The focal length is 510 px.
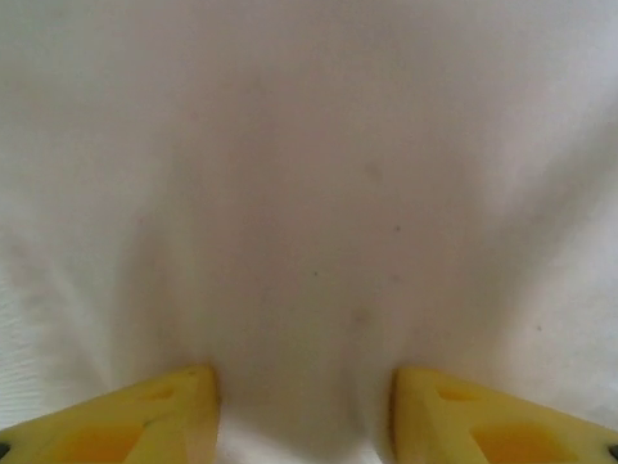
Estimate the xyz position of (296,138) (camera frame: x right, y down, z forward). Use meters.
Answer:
(-0.002, -0.016, 0.088)

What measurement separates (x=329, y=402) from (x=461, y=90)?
0.060 meters

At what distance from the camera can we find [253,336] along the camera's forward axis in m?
0.091

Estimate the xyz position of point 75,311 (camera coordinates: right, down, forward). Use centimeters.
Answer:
(-4.3, 1.5, 9.2)

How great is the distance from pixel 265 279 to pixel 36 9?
63mm

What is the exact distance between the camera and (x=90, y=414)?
73 mm

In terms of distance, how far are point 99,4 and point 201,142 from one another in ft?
0.099

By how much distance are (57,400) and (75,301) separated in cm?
2.0

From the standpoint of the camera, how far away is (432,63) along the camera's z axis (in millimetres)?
86

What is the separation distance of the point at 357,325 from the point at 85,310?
0.049m

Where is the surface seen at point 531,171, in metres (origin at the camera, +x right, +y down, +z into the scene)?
(0.038, -0.010, 0.088)

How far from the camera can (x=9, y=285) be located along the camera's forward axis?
9.3cm

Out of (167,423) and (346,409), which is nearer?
(167,423)

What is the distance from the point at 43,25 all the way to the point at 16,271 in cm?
4.5

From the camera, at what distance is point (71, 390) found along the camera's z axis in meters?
0.094

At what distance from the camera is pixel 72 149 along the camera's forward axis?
3.54 inches

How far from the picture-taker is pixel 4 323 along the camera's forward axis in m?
0.094

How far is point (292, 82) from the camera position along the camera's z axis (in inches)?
3.44

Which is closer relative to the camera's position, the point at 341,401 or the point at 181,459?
the point at 181,459

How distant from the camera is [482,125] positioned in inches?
3.43
